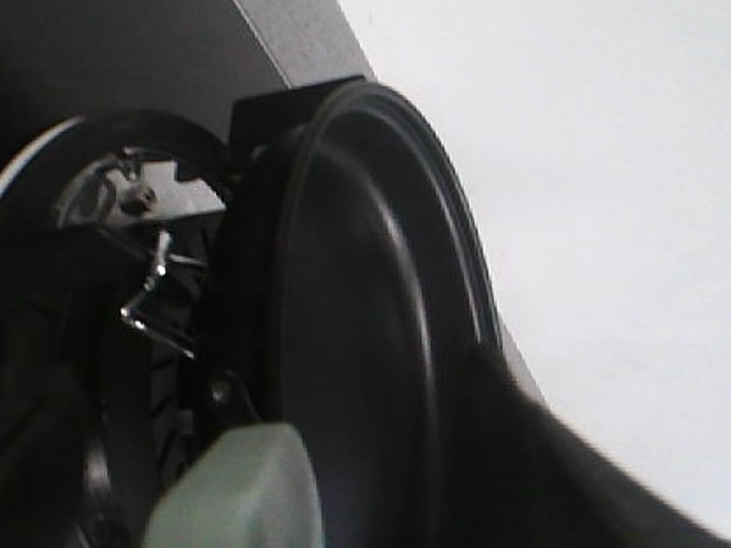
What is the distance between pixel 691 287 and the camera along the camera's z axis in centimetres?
66.7

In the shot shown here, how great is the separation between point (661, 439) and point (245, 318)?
2.678 feet

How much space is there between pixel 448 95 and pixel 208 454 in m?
0.443

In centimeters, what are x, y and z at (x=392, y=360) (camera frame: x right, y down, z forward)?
(0.9, 3.0, 29.6)

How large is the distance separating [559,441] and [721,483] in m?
0.986

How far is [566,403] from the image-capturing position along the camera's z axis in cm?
86.1

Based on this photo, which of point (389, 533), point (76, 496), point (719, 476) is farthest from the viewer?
point (719, 476)

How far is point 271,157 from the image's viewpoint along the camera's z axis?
7.59 inches

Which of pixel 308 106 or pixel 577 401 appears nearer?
pixel 308 106

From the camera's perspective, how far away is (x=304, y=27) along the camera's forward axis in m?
0.422

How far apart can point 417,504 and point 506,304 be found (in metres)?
0.446

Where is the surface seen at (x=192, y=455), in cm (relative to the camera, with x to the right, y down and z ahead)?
(-3.7, 3.9, 18.6)

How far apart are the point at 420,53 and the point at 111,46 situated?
256mm

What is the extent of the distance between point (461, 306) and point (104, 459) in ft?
0.469

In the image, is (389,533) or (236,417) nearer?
(236,417)

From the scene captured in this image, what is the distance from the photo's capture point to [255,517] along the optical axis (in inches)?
3.30

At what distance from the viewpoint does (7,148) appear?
0.219 metres

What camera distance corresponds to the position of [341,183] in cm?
26.0

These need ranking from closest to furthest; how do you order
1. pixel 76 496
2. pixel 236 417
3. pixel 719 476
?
pixel 76 496 → pixel 236 417 → pixel 719 476

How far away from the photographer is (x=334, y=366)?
26.3 cm

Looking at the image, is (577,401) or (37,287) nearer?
(37,287)

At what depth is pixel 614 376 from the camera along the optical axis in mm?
803

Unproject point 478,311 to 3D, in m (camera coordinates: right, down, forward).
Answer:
(0.040, 0.013, 0.309)
